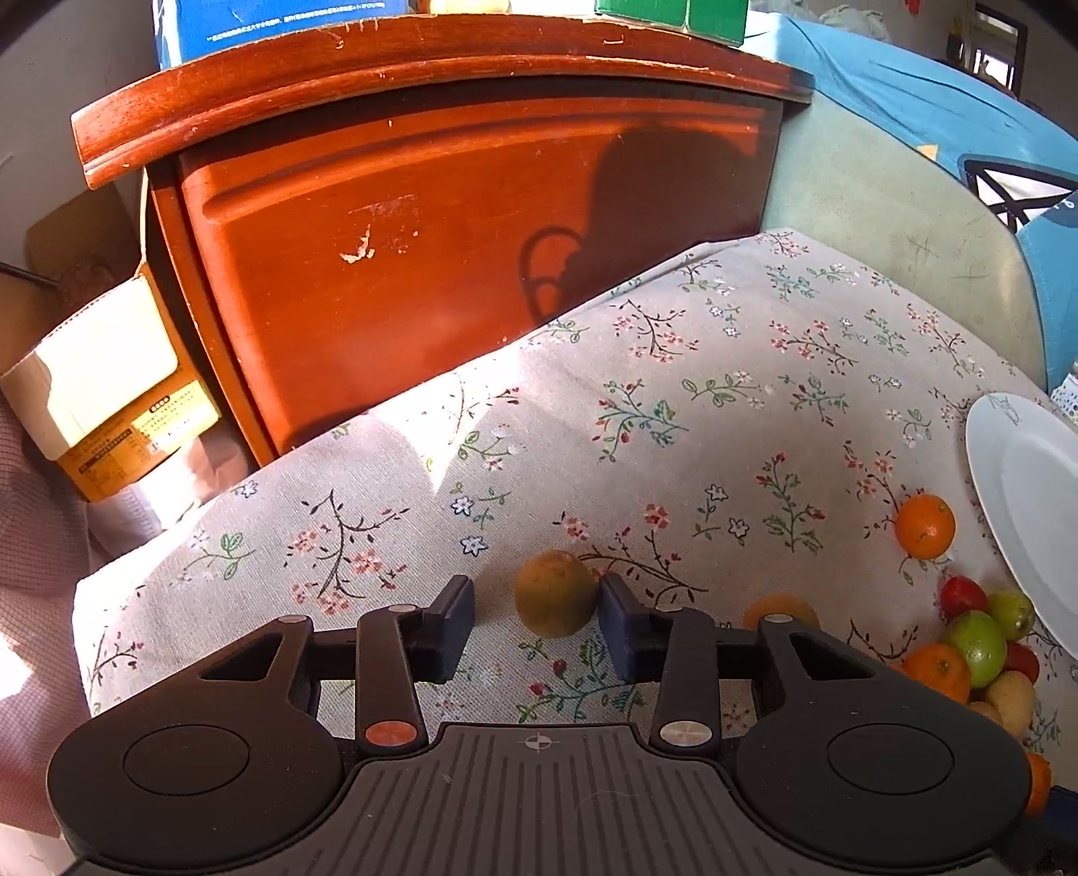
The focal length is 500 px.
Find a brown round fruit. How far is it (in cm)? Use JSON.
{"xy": [556, 591], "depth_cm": 15.1}
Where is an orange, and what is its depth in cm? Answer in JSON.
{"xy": [926, 521], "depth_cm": 17.0}
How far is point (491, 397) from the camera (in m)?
0.238
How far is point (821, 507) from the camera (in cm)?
20.1
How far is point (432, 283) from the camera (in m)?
0.225
